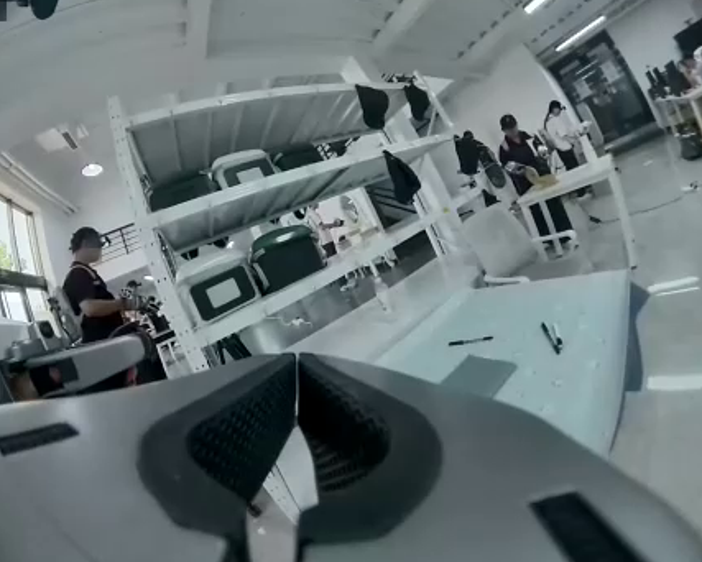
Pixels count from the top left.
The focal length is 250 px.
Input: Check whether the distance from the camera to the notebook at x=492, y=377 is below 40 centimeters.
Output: No.
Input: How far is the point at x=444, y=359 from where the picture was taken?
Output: 78.0 centimeters.
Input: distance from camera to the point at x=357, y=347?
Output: 111.9 centimeters.
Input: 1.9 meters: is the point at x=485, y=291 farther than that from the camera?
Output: No.
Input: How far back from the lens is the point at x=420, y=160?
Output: 196.0 centimeters.
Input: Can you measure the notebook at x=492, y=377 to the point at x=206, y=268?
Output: 96.2 centimeters.
